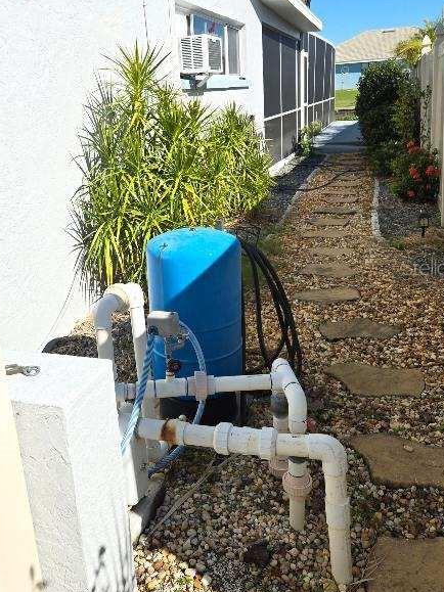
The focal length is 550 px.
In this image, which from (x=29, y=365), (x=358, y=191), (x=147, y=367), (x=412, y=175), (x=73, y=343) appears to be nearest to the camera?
(x=29, y=365)

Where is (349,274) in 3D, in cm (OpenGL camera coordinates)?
(141, 24, -623)

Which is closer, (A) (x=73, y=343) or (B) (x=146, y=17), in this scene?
(A) (x=73, y=343)

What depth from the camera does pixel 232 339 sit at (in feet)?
11.2

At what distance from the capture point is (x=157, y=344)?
3443 mm

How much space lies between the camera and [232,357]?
11.3ft

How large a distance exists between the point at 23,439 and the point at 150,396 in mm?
1312

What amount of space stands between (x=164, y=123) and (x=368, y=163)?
387 inches

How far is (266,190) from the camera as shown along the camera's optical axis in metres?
9.29

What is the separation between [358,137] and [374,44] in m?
38.1

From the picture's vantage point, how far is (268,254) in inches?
280

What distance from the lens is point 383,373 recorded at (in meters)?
4.09

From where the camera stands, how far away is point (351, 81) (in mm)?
53676

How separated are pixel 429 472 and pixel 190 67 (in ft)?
21.6

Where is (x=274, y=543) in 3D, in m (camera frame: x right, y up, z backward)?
(0.24, -1.15, -2.67)

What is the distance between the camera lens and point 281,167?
14215 millimetres

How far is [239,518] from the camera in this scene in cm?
283

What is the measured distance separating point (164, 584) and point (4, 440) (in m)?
1.34

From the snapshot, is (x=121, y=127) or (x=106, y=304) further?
(x=121, y=127)

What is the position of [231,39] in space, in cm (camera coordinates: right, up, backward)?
(18, 487, -1030)

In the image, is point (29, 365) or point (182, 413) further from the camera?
point (182, 413)

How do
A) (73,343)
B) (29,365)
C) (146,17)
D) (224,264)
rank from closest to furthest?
1. (29,365)
2. (224,264)
3. (73,343)
4. (146,17)

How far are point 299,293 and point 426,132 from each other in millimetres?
5919
